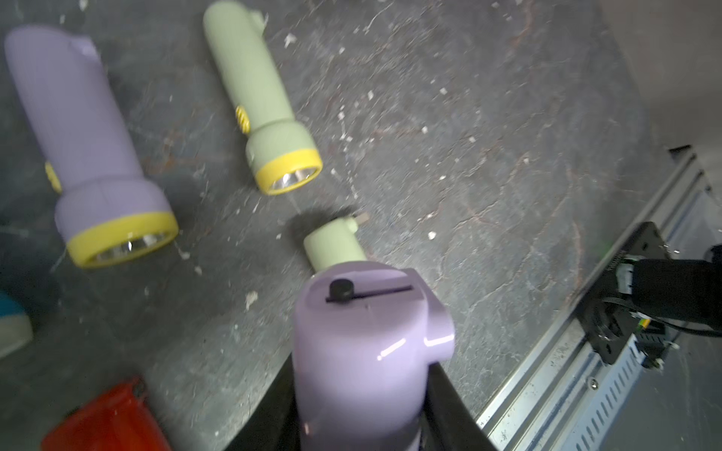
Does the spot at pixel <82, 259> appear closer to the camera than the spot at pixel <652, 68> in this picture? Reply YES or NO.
YES
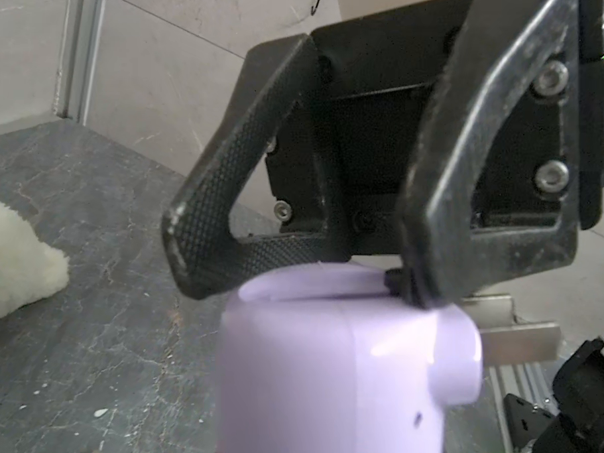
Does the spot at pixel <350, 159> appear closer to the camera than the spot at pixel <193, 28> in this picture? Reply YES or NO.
YES
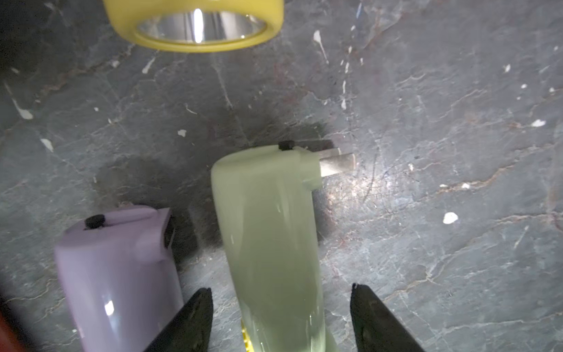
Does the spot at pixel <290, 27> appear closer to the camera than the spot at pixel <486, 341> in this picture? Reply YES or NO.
YES
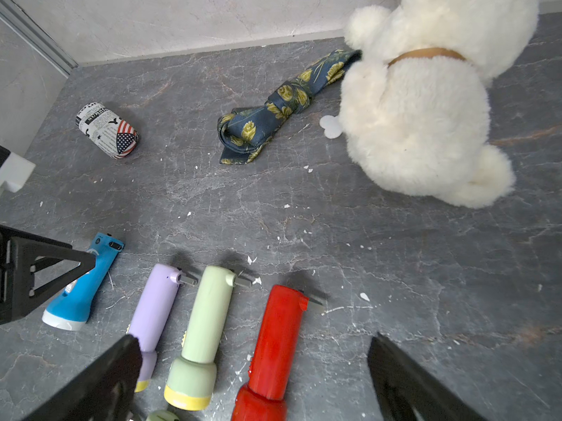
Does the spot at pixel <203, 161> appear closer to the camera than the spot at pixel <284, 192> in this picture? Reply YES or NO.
NO
